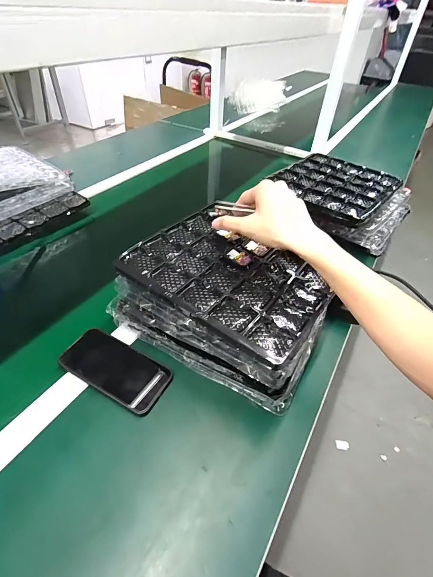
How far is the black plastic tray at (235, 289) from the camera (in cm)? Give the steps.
Opposite edges: (129, 248), (294, 350)
True size ≈ 29.6 cm
Size in pixels = √((294 − 129)² + (350 − 248)²) = 194 px
Focal length ≈ 300 px
Depth = focal length × true size / size in pixels = 300 × 29.6 / 194 = 45.8 cm
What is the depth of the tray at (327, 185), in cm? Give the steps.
Opposite edges: (275, 172), (384, 204)
True size ≈ 28.5 cm
Size in pixels = √((384 − 275)² + (204 − 172)²) = 114 px
Depth = focal length × true size / size in pixels = 300 × 28.5 / 114 = 75.0 cm
